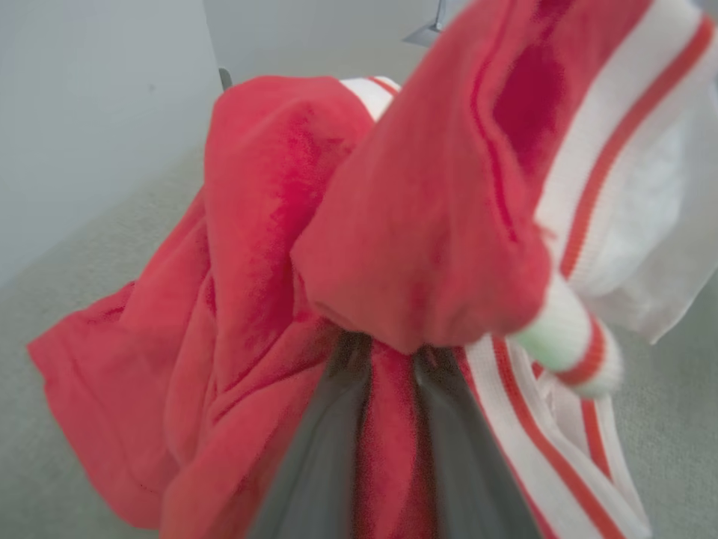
I need to know which of point (136, 236) and point (54, 307) is farther from the camera.
A) point (136, 236)
B) point (54, 307)
A)
is point (7, 337) closer than 40 centimetres to the camera
A) Yes
B) No
A)
What's the range from the camera to point (715, 352)?
A) 24.6 centimetres
B) 39.6 centimetres
A)
Please estimate how far point (7, 337) lies from point (54, 307).
A) 4.2 centimetres
B) 2.5 centimetres
C) 1.5 centimetres
B)
